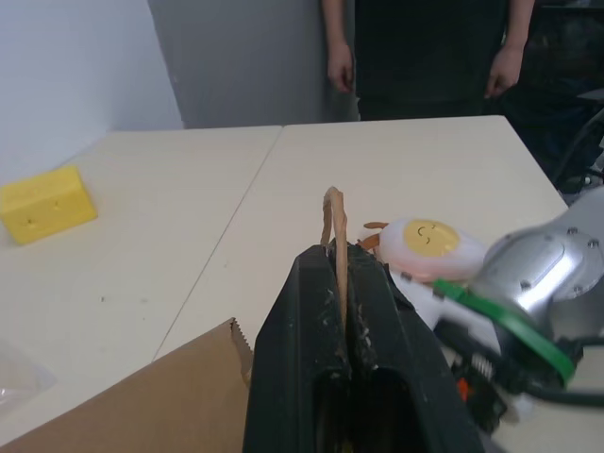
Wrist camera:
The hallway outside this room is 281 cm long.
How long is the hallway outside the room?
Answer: 281 cm
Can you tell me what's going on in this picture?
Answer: A dark gripper reaches over a pale table with a yellow block, a brown papery item and a cluster of assorted objects, while a person stands at the far side.
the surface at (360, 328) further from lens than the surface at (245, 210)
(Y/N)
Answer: N
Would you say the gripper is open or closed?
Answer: Closed, or nearly so
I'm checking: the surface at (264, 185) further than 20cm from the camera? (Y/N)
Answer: Y
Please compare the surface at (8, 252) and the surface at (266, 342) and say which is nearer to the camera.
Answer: The surface at (266, 342)
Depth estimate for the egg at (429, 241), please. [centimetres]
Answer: Approx. 33.2cm
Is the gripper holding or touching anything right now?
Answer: It seems to have a thin tan strip, like a handle, between its dark fingers.
